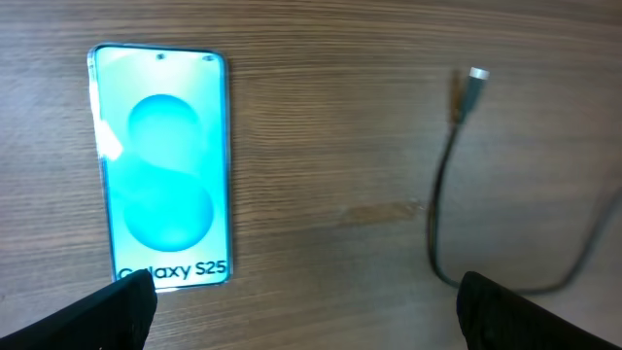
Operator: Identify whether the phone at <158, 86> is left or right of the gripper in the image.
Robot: Left.
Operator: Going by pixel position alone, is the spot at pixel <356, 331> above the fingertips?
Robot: No.
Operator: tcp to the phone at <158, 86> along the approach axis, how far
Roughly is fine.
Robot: 0.11 m.
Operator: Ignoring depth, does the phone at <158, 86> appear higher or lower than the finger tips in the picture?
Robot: Higher.
